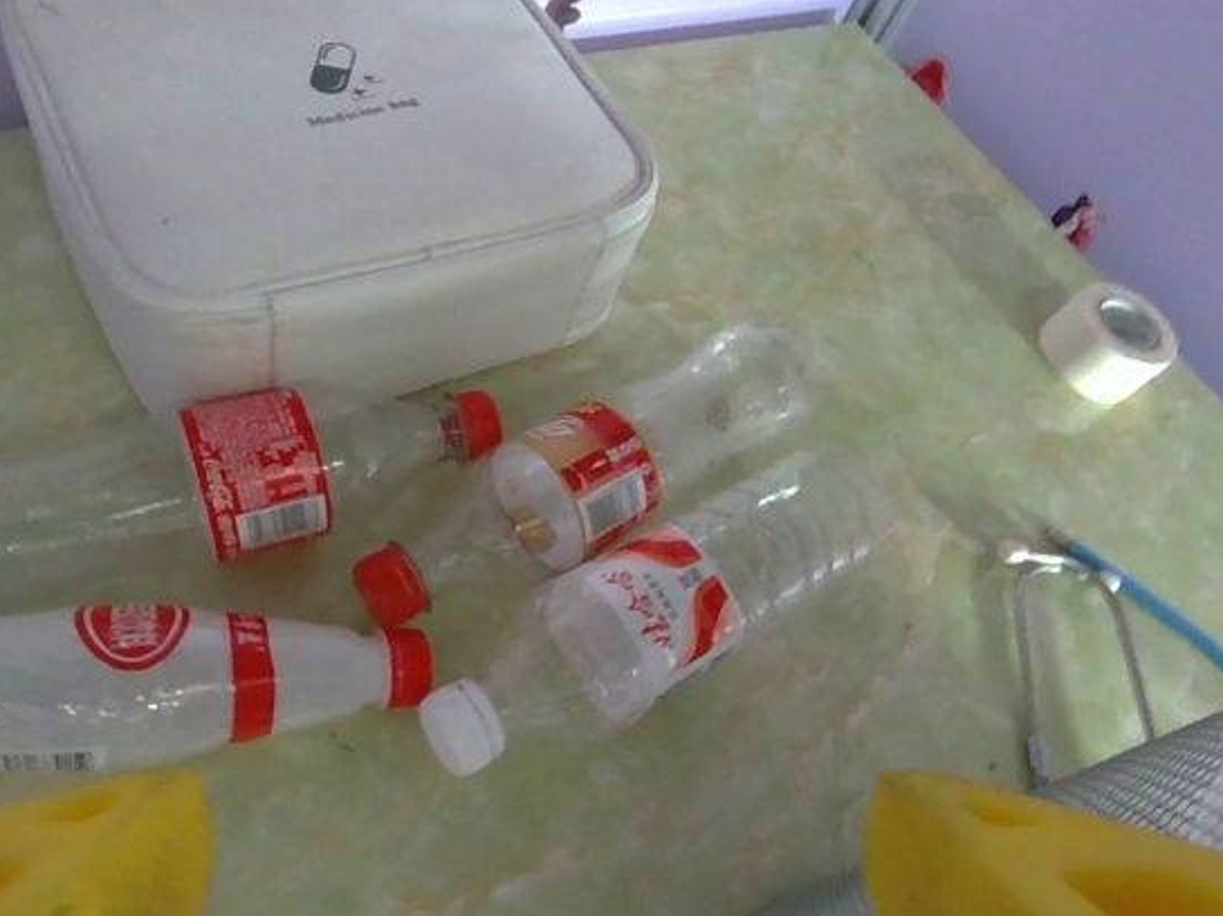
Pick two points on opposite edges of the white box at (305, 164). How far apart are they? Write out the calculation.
Physical size ≈ 26.4 cm
Endpoints: (46, 183), (643, 141)
Size in the image = √((643 - 46)² + (183 - 141)²) = 598 px
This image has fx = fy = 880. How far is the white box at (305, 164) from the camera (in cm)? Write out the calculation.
Depth = focal length × physical size / size in the image = 880 × 26.4 / 598 = 38.8 cm
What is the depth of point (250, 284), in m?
0.330
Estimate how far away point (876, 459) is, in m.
0.480
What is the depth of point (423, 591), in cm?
34.3
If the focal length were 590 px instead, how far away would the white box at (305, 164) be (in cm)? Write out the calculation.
Depth = focal length × physical size / size in the image = 590 × 26.4 / 598 = 26.0 cm
